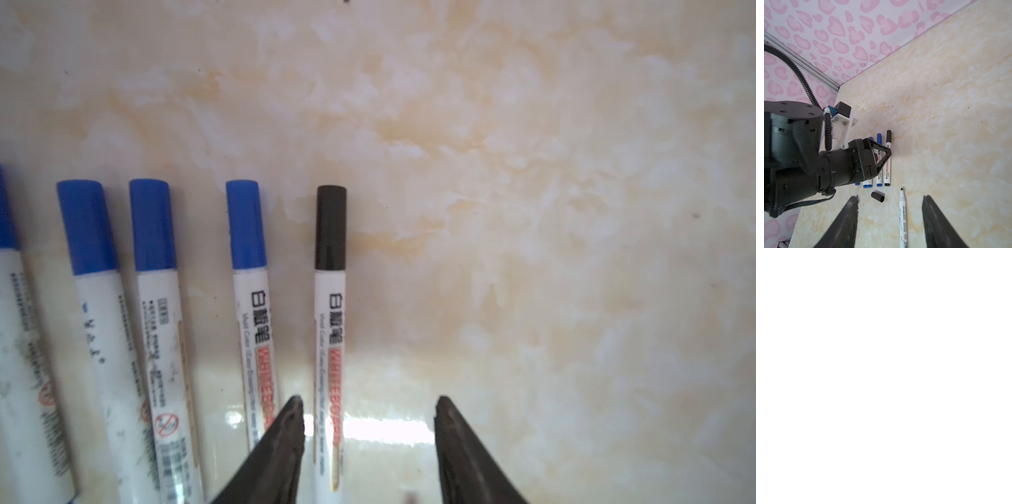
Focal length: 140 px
the loose black pen cap seen at (x=878, y=196) along-axis offset from fingertips (millimeters): 161
the uncapped pen seen at (x=903, y=216) forward offset from the jaw tips along the gripper's pointing direction (millimeters): 106
wrist frame vert delta from the tool axis to the uncapped pen seen at (x=903, y=216) (millimeters; count down as positive): 187
required lateral move for the uncapped pen seen at (x=903, y=216): right
